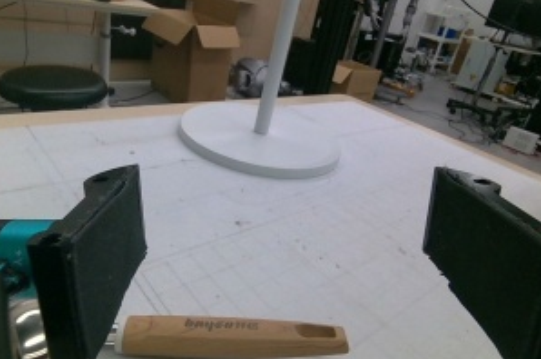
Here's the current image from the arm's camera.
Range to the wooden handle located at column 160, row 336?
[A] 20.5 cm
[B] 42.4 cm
[A] 20.5 cm
